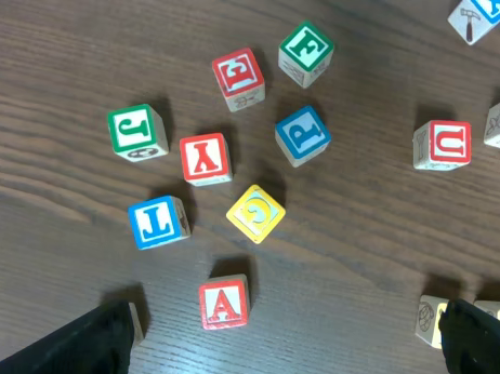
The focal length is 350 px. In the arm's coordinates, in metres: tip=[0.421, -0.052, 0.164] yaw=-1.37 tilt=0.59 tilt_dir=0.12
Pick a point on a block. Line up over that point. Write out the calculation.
Block: pixel (306, 48)
Going straight down, the gripper lands at: (269, 268)
Error right in the image: about 0.023 m
Error up in the image: about 0.159 m
Image right, in the arm's axes = (cos(yaw), sin(yaw)) = (cos(-1.37), sin(-1.37)) = (0.199, -0.980)
Image up, in the arm's axes = (-sin(yaw), cos(yaw)) = (0.980, 0.199)
Move = error right * image right + error up * image up = 0.023 * (0.199, -0.980) + 0.159 * (0.980, 0.199) = (0.160, 0.009) m
Goal = tip + move = (0.421, -0.052) + (0.160, 0.009) = (0.581, -0.043) m
Distance to move = sqrt(0.160^2 + 0.009^2) = 0.160 m
Lined up to begin with (within 0.02 m)? 0.160 >= 0.02, so no
